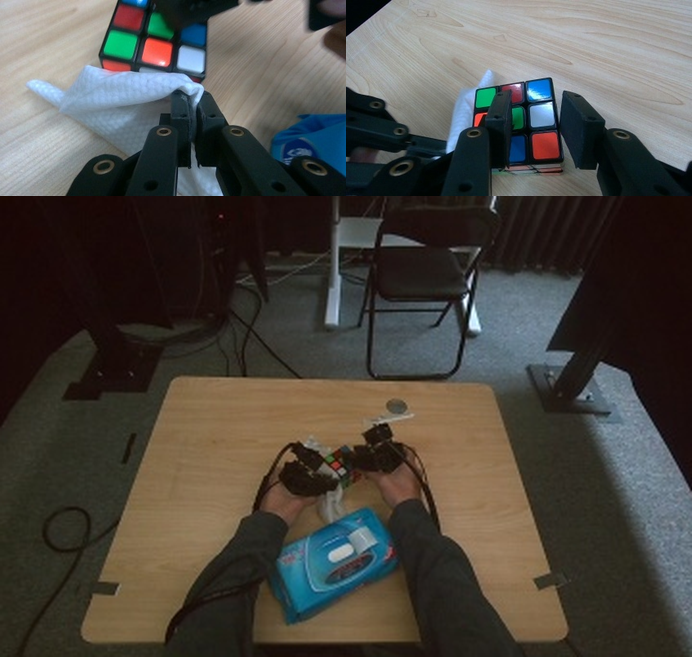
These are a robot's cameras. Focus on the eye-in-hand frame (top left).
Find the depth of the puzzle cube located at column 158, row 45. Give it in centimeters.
9.9 centimeters

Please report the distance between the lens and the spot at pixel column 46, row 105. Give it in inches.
4.8 inches

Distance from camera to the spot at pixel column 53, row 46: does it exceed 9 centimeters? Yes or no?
yes

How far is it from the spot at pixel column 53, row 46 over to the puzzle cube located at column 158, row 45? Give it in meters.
0.097 meters

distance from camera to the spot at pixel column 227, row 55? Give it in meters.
0.175 meters

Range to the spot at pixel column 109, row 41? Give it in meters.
0.095 meters

